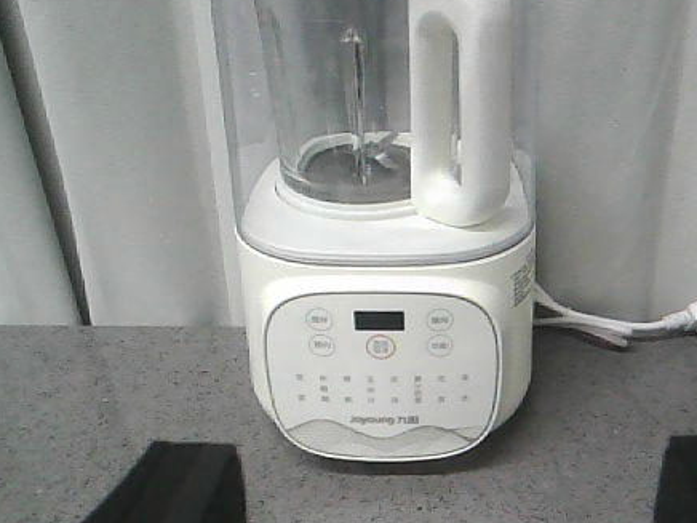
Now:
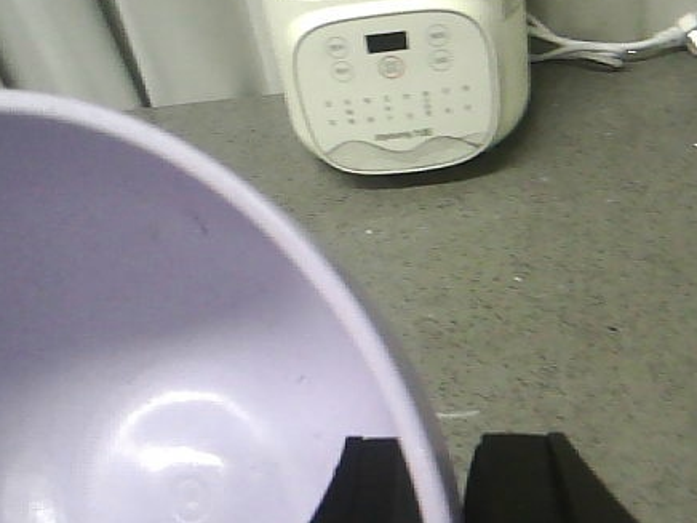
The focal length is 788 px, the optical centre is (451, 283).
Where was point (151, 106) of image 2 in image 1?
[89, 323]
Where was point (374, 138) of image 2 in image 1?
[349, 420]
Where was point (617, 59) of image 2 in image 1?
[622, 339]
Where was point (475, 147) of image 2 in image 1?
[468, 442]
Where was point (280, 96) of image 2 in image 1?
[242, 334]
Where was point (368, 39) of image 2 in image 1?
[357, 315]
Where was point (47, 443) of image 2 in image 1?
out of view
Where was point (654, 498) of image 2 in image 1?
out of view
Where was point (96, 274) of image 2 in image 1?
out of view
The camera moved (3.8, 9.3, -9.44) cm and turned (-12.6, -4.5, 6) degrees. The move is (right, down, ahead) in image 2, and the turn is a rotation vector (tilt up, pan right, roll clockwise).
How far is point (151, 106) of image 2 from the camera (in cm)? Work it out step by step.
Same point in image 1: (89, 323)
Lens distortion: small
Corrected for the turn = (89, 323) rotated by (12.6, 4.5, -6) degrees = (156, 184)
Shift in y = 184 - 106 = 78 px
Pixels from centre = 184 - 283 = -99 px
Depth = (focal length * move down - pixels from centre * move ahead) / shift = (788 * 9.3 - (-99) * (-9.44)) / 78 = (7328.4 - 934.56) / 78 = 6393.84 / 78 = 82.0 cm
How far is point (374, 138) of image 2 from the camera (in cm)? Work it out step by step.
Same point in image 1: (349, 420)
Lens distortion: small
Corrected for the turn = (349, 420) rotated by (12.6, 4.5, -6) degrees = (418, 252)
Shift in y = 252 - 138 = 114 px
Pixels from centre = 252 - 283 = -31 px
Depth = (focal length * move down - pixels from centre * move ahead) / shift = (788 * 9.3 - (-31) * (-9.44)) / 114 = (7328.4 - 292.64) / 114 = 7035.76 / 114 = 61.7 cm
